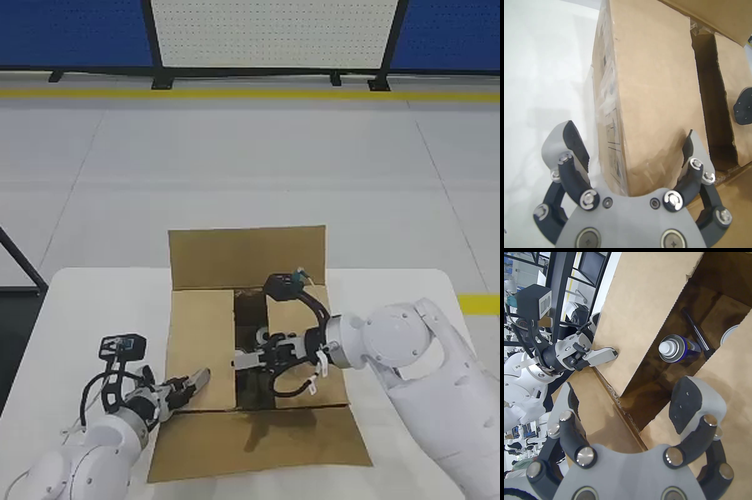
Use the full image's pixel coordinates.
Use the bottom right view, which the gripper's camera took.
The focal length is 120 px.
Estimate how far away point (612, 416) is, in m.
0.191
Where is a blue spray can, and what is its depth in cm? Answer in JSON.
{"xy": [676, 349], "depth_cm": 16.4}
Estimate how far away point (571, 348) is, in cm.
20.7
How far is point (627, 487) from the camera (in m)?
0.050
